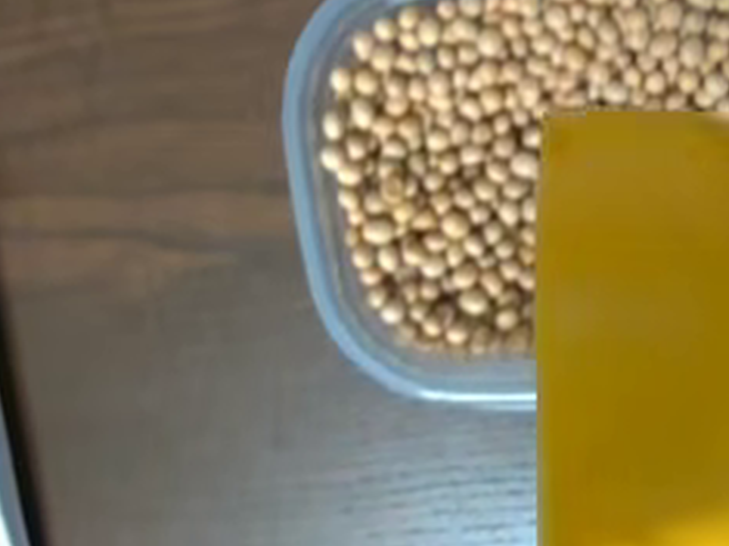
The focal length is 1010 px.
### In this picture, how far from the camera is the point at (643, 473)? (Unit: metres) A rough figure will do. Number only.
0.10

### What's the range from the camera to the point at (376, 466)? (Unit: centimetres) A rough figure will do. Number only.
35

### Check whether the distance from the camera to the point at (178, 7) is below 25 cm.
No.

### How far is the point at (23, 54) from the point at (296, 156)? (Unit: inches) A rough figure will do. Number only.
6

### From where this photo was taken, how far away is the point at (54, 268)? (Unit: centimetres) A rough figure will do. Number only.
38

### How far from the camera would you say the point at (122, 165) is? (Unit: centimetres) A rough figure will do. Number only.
36

